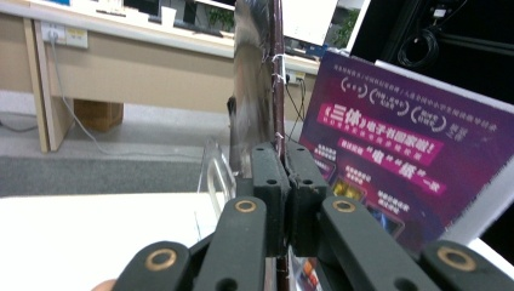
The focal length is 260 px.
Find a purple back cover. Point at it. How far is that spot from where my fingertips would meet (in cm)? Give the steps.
Where the fingertips would meet: at (278, 163), depth ~ 11.4 cm
Purple back cover: at (393, 164), depth ~ 25.3 cm
Ahead = object depth - fingertip depth = 25.3 - 11.4 = 13.9 cm
Right of the fingertips ~ 12.3 cm
Down from the fingertips ~ 1.0 cm
Total distance = sqrt(ahead**2 + right**2 + down**2) = sqrt(13.9**2 + 12.3**2 + 1.0**2) = 18.6 cm
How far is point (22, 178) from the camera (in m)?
1.19
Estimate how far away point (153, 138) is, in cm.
180.2
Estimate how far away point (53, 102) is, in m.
1.33
